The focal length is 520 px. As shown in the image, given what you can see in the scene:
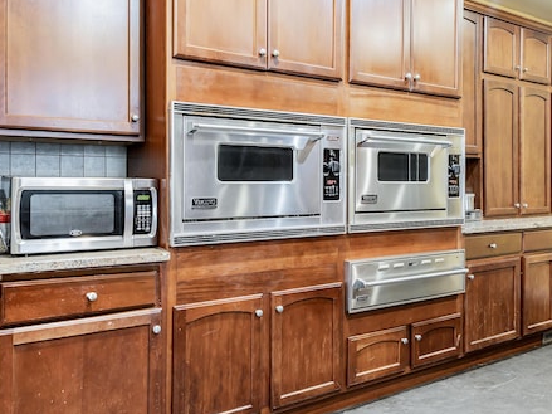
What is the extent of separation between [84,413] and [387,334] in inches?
56.8

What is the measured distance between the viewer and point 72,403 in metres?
1.92

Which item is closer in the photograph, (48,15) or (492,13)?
(48,15)

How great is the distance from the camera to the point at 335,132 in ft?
7.95

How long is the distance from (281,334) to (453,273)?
3.66 feet

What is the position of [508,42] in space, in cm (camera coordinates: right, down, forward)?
(165, -117, 357)

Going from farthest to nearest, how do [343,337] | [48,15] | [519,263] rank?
[519,263]
[343,337]
[48,15]

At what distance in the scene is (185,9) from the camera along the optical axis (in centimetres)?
208

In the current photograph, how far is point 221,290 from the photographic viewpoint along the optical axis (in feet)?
7.18

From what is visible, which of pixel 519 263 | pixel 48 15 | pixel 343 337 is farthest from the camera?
pixel 519 263

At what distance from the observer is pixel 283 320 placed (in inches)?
91.5

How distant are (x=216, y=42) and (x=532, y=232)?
2440 mm

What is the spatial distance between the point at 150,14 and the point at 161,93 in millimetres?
356

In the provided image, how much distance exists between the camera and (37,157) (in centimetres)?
235

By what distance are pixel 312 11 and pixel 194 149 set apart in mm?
870

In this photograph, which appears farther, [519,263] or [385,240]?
[519,263]

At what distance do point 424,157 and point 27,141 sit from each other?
6.18 feet

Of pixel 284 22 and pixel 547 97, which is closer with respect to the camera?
pixel 284 22

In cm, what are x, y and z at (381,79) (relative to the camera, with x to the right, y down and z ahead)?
(53, -64, 258)

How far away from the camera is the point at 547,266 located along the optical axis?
3.44 meters

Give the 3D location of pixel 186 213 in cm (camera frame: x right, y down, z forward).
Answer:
(-35, 2, 209)

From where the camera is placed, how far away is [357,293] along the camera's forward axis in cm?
249

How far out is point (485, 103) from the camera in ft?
11.3
